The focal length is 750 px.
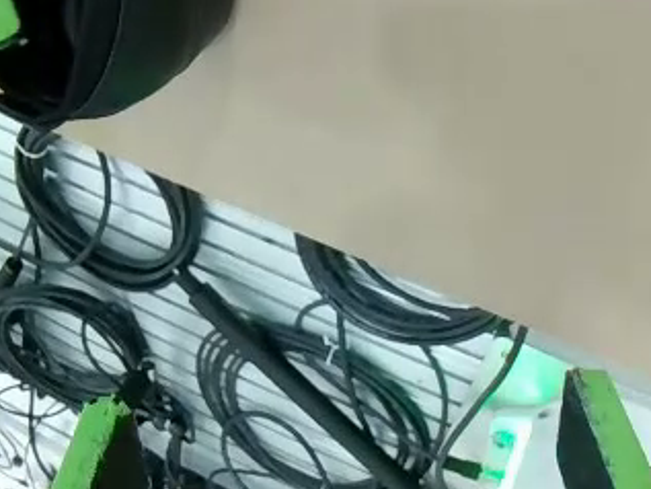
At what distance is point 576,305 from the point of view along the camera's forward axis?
1.032ft

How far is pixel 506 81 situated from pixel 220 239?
341mm

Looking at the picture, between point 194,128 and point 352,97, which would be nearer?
point 352,97

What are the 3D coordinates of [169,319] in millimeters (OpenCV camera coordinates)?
(-133, 64, 626)

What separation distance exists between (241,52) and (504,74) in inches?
4.88

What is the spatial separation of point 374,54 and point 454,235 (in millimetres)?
87

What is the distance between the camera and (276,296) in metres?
0.583

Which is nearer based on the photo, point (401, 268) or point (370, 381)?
point (401, 268)

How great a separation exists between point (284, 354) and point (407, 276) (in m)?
0.258

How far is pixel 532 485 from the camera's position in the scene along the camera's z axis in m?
0.561

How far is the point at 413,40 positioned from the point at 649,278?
13.7 cm

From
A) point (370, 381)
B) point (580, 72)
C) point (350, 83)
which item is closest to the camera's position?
point (580, 72)

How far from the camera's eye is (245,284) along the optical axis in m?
0.593

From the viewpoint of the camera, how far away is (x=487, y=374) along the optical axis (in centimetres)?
53.9

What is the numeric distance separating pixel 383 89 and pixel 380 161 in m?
0.035

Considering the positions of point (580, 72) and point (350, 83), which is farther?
point (350, 83)

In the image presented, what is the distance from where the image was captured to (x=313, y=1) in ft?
0.987

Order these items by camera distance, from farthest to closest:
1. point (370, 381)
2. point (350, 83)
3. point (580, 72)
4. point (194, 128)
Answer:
point (370, 381) > point (194, 128) > point (350, 83) > point (580, 72)

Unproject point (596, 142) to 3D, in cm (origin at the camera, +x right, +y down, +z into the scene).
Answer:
(10.3, -3.8, 27.0)

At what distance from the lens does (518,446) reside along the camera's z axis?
541 mm

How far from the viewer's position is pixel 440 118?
0.987ft

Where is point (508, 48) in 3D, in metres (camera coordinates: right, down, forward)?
(0.069, -0.073, 0.269)

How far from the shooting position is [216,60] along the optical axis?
1.131 feet
